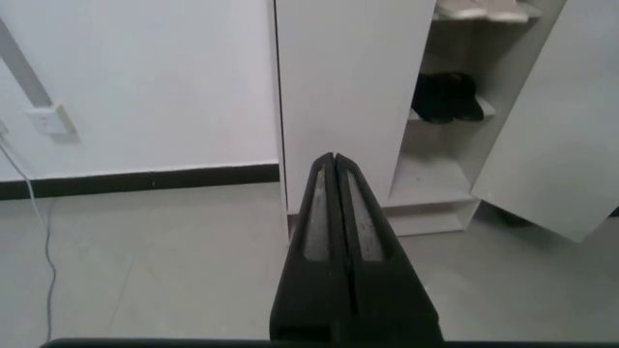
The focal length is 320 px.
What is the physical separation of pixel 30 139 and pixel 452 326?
1.11 m

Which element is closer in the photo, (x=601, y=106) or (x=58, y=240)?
(x=601, y=106)

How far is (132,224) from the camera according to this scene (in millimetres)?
863

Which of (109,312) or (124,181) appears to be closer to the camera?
(109,312)

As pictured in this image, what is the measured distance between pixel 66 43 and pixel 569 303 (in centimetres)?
126.0

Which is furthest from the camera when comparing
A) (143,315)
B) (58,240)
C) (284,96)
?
(58,240)

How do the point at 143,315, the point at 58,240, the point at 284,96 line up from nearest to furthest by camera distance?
the point at 284,96 → the point at 143,315 → the point at 58,240

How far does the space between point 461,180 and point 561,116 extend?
0.28m

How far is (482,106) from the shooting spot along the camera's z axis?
0.69 meters

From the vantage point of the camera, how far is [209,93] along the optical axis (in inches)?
30.55

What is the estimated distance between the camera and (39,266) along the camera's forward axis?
2.546 feet

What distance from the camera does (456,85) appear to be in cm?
70.6

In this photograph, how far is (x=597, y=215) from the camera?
24.02 inches

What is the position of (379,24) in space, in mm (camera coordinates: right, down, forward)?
(105, -223, 459)

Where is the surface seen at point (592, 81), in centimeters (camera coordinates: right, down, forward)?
(46.2, -15.7, 50.9)

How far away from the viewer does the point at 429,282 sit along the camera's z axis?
75.5 centimetres

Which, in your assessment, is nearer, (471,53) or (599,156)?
(599,156)

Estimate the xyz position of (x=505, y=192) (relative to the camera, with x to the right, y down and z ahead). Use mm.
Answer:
(444, 33, 707)

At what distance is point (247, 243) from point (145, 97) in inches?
17.25

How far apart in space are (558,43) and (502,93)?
0.14 metres

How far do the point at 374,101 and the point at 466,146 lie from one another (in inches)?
15.07

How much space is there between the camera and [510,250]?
825mm

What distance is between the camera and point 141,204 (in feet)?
2.99
